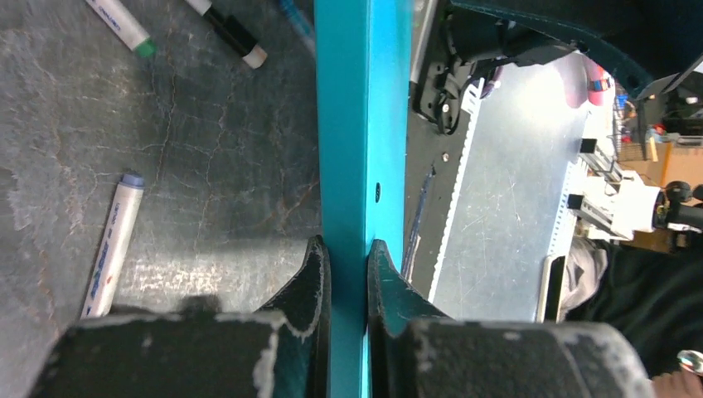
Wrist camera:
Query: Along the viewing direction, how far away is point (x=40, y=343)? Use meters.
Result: 0.193 meters.
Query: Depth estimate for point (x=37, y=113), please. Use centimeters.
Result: 17.9 centimeters.
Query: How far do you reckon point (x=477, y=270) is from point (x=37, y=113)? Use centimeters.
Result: 47.6 centimeters.
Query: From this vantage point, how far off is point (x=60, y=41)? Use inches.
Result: 7.1 inches.
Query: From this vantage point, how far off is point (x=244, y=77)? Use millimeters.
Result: 245 millimeters.
